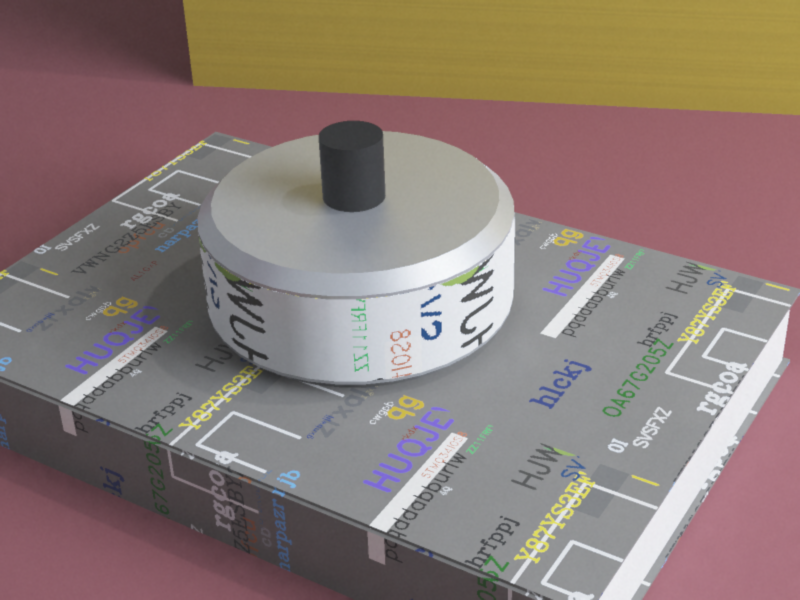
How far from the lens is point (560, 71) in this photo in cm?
54.2

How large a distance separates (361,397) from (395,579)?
2.13 inches

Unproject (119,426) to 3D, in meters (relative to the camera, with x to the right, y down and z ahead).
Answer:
(-0.071, 0.032, 0.347)

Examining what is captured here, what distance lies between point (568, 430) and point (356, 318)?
0.059m

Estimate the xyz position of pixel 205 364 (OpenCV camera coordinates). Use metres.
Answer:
(-0.052, 0.017, 0.367)

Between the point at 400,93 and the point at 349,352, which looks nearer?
the point at 349,352

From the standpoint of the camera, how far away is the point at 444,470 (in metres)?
0.328

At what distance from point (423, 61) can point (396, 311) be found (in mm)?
231

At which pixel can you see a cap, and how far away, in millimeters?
[352,166], 354 millimeters

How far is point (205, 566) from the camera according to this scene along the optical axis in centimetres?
34.0

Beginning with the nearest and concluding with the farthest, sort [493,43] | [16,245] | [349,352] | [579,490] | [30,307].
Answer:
[579,490] → [349,352] → [30,307] → [16,245] → [493,43]

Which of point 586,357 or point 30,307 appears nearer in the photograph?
point 586,357

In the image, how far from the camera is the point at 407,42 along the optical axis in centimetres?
54.6

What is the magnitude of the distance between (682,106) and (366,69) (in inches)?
4.97

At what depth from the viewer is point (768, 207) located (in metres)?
0.477

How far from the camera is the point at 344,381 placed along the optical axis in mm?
351

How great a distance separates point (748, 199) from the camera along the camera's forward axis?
48.2 cm

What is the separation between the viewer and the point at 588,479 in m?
0.324
